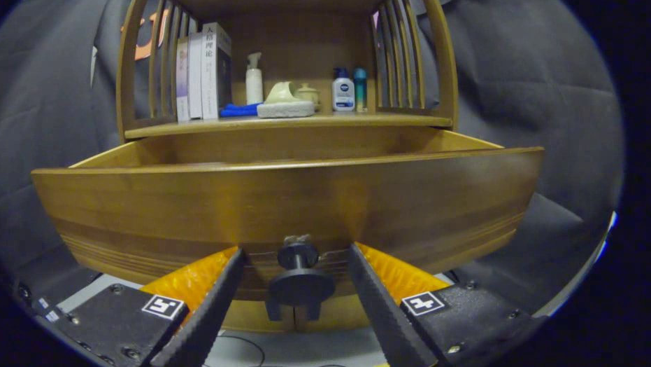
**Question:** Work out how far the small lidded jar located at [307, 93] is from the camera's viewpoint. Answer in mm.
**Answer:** 509 mm

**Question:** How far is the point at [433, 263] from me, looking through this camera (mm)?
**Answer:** 198 mm

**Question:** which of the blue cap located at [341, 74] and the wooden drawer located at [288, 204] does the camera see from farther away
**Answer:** The blue cap

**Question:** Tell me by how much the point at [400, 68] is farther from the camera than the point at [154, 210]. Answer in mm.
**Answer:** 369 mm

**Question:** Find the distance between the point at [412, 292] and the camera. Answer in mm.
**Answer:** 93 mm

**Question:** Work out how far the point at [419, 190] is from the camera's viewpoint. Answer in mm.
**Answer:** 151 mm

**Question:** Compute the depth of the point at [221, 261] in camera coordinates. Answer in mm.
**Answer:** 122 mm

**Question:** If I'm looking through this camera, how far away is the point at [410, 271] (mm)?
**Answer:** 111 mm

